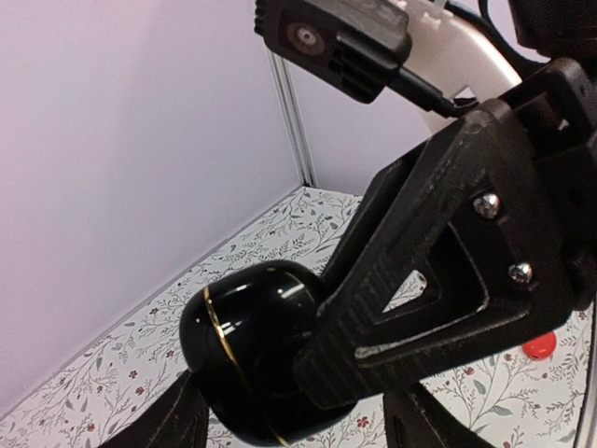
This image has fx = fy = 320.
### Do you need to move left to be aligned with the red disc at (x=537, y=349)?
No

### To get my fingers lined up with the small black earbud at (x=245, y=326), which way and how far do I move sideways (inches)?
That's 0.5 in to the left.

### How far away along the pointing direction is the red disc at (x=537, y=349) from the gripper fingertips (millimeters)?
That'd be 135 mm.

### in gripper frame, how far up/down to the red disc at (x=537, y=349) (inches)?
The gripper should go 7.2 in down.

